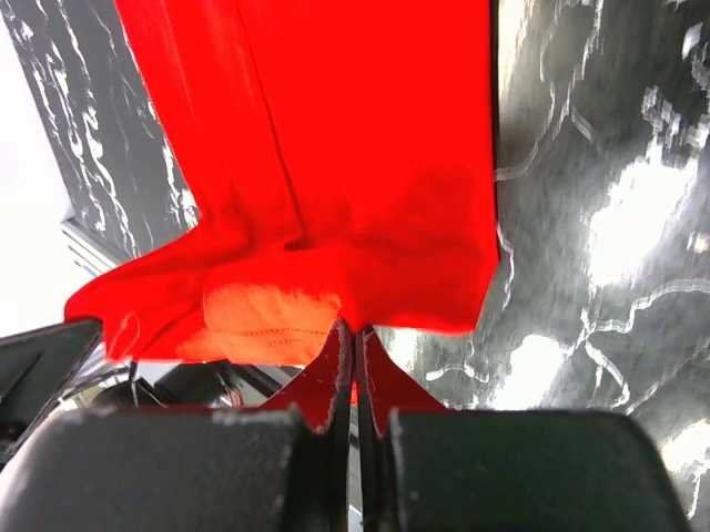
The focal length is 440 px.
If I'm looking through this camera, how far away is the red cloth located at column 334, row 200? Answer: Estimated at 10.2 inches.
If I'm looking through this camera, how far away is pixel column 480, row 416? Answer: Estimated at 1.3 inches.
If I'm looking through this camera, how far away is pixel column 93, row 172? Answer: Estimated at 17.9 inches.
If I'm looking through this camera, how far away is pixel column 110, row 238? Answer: Estimated at 20.7 inches.
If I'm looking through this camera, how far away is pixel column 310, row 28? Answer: Estimated at 8.4 inches.
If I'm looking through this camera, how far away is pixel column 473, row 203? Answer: Estimated at 8.4 inches.
